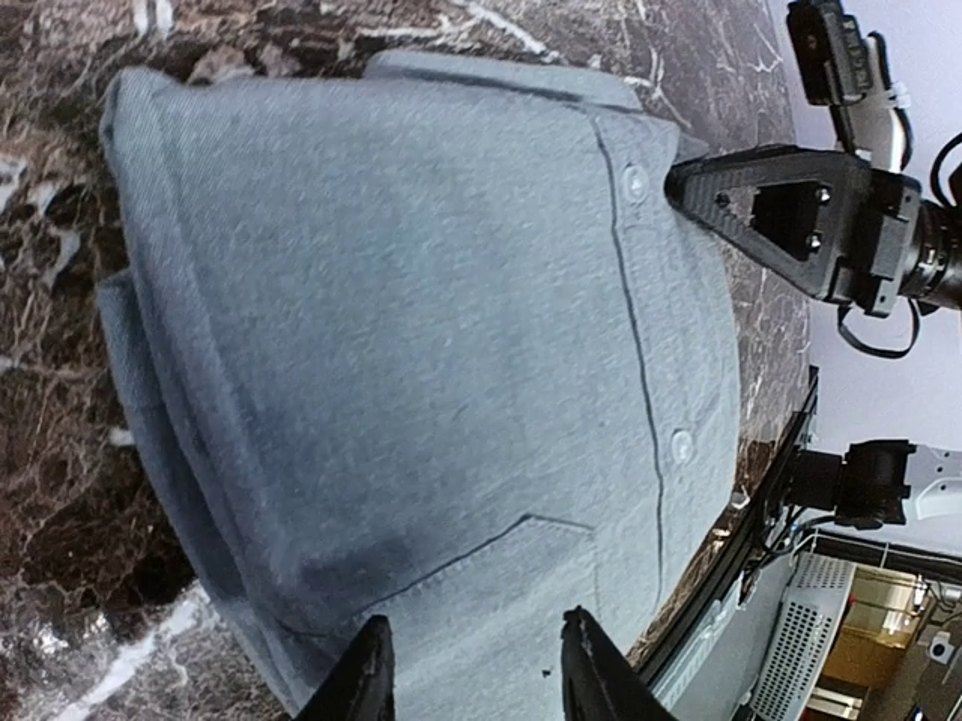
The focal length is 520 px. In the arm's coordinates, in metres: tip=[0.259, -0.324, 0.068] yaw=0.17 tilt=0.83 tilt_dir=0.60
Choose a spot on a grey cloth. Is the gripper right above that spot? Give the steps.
Grey cloth: pixel (406, 331)
Going straight down, the gripper lands at: (423, 602)
Offset right in the image ≈ 0.002 m
Offset up in the image ≈ 0.060 m
Image right, in the arm's axes = (cos(yaw), sin(yaw)) = (cos(0.17), sin(0.17)) = (0.986, 0.169)
Image up, in the arm's axes = (-sin(yaw), cos(yaw)) = (-0.169, 0.986)
Move = offset right · image right + offset up · image up = 0.002 · (0.986, 0.169) + 0.060 · (-0.169, 0.986) = (-0.008, 0.059) m
Target = tip + move = (0.259, -0.324) + (-0.008, 0.059) = (0.251, -0.265) m
Length of the move = √((-0.008)² + 0.059²) = 0.060 m
Lined up (within 0.02 m)? 0.060 ≥ 0.02, so no
